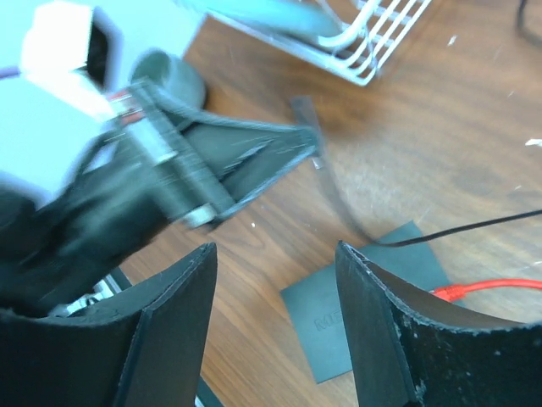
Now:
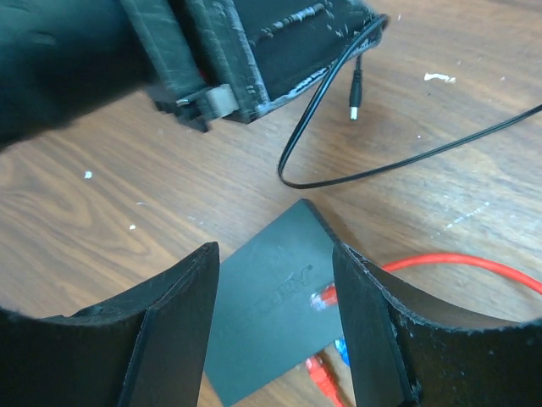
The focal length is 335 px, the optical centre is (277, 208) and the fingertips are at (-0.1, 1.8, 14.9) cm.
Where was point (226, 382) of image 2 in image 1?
[320, 362]
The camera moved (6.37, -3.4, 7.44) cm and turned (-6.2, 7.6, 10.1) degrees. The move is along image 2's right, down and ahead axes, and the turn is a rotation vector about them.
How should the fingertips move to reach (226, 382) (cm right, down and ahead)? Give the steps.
Same point in image 1: (320, 362)
Lens distortion: small
Without the rotation = (320, 362) rotated by (6.2, -7.6, -10.1) degrees = (296, 313)
Disparity in x = 296 − 226 = 70 px
Pixels from centre = 296 − 277 = 19 px
Depth = (focal length × move right − pixels from centre × move ahead) / disparity = (335 × 6.37 − 19 × 7.44) / 70 = (2133.95 − 141.36) / 70 = 1992.59 / 70 = 28.5 cm
Right of the camera ≈ -4.4 cm
Down from the camera ≈ 15.0 cm
Offset = (right, down, depth) − fingertips = (-4.4, 15.0, 28.5) − (-0.1, 1.8, 14.9) = (-4.3, 13.2, 13.6) cm
Between the fingers? no
